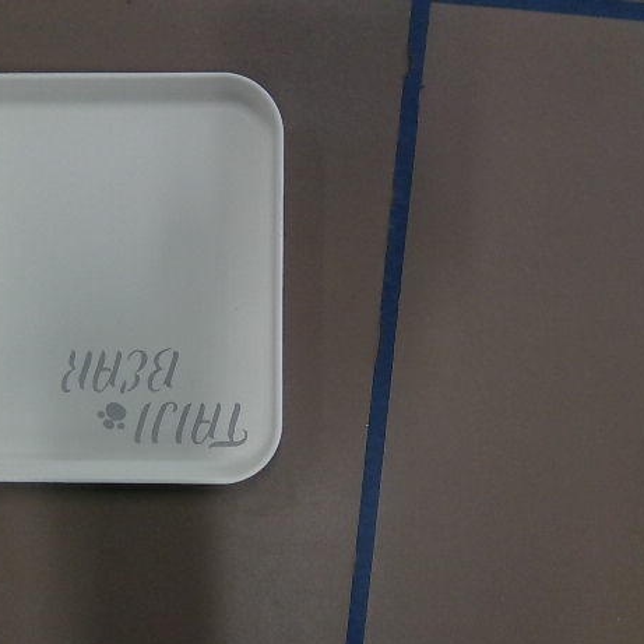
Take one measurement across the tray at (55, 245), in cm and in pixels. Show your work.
True size ≈ 22.4 cm
Edge pixels: (53, 74), (53, 479)
Apparent size = 479 - 74 = 405 px
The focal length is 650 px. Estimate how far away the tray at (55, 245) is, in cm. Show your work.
Distance = focal length × true size / apparent size = 650 × 22.4 / 405 = 36.0 cm
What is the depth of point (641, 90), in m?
0.36
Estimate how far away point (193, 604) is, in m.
0.37
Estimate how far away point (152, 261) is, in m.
0.36
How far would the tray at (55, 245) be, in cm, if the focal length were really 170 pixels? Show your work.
Distance = focal length × true size / apparent size = 170 × 22.4 / 405 = 9.4 cm
